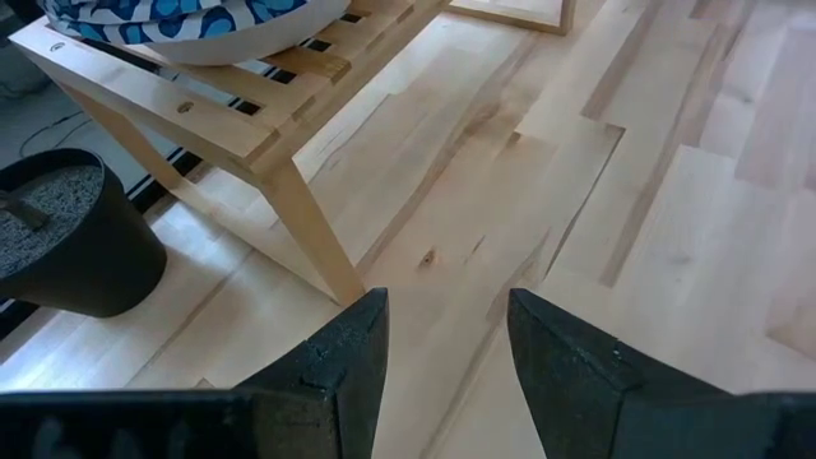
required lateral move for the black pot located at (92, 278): Left
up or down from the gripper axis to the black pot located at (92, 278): Down
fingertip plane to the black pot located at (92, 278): 17.1 cm
